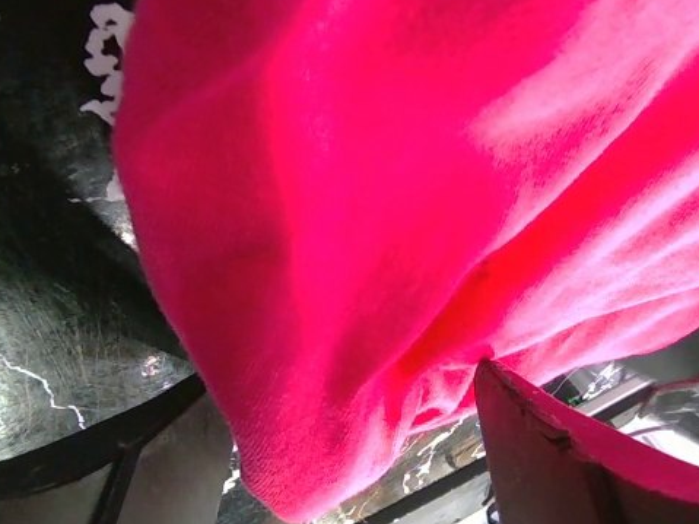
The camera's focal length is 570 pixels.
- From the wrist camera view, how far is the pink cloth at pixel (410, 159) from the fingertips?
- about 2.5 in
